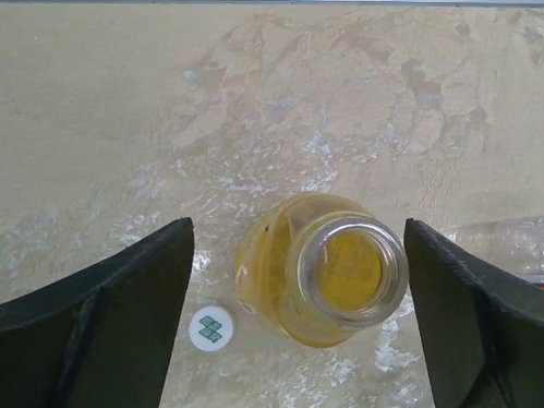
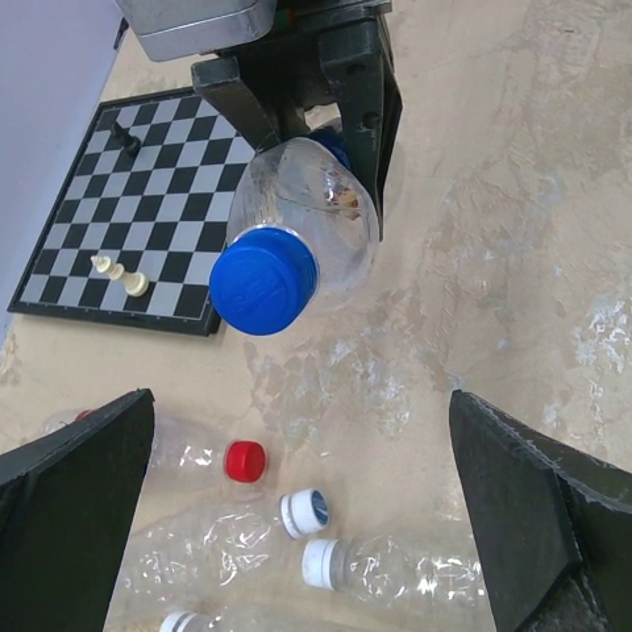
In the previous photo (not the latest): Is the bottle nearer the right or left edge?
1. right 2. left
1.

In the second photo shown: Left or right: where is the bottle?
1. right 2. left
2.

